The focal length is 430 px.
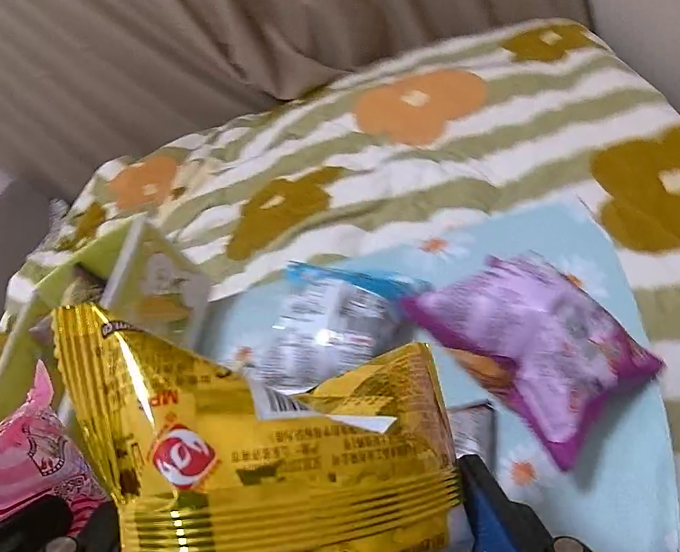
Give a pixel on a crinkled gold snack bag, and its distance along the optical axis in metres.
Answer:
[281, 473], 0.071 metres

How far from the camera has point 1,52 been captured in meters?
1.011

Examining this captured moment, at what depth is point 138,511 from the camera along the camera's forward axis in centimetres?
6.0

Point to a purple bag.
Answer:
(539, 349)

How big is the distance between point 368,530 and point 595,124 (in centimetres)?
75.4

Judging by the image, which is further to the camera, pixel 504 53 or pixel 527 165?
pixel 504 53

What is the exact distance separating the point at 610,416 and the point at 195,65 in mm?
1457

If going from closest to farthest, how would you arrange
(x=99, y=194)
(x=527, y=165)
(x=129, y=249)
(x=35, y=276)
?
(x=129, y=249) → (x=527, y=165) → (x=35, y=276) → (x=99, y=194)

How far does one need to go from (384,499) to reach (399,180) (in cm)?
69.8

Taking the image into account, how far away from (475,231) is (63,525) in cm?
35.5

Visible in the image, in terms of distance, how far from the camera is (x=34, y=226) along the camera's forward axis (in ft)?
4.550

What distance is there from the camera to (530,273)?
20.3cm

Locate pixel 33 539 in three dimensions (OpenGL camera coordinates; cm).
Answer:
(-11.1, -9.0, -10.1)

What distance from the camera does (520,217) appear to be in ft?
1.133

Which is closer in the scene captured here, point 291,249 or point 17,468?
point 17,468

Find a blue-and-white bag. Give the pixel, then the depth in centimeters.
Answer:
(330,320), 27.8 centimeters

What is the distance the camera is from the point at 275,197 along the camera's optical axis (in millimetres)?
848

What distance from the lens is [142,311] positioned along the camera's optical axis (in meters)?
0.348

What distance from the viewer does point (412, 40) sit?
46.40 inches

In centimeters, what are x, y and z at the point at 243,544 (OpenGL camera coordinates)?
(-1.6, -4.5, -6.1)
